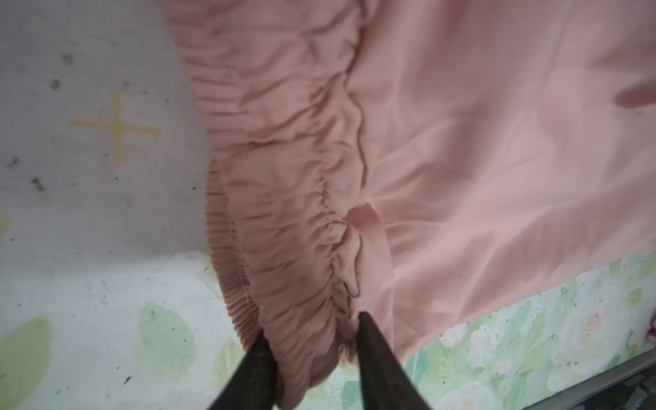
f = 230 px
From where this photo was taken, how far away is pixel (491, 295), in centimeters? Roughly 18.8 centimeters from the viewpoint.
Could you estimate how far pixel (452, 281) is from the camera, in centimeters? It's about 16.7 centimeters away.
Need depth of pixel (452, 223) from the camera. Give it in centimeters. I'd estimate 14.2 centimeters.
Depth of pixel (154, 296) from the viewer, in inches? That's 4.9 inches.
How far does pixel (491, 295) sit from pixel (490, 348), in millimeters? Looks like 69 millimeters.
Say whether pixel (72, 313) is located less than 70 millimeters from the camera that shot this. No
